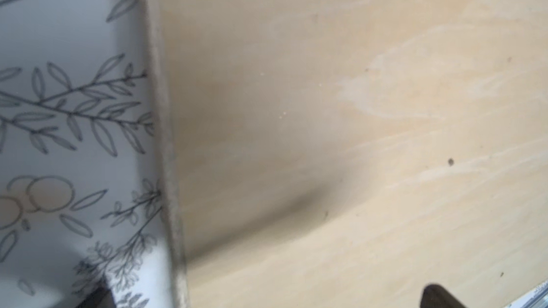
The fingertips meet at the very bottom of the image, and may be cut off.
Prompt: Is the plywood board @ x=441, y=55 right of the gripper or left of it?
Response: right

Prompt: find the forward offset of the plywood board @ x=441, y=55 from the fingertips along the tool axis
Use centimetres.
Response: 4.4

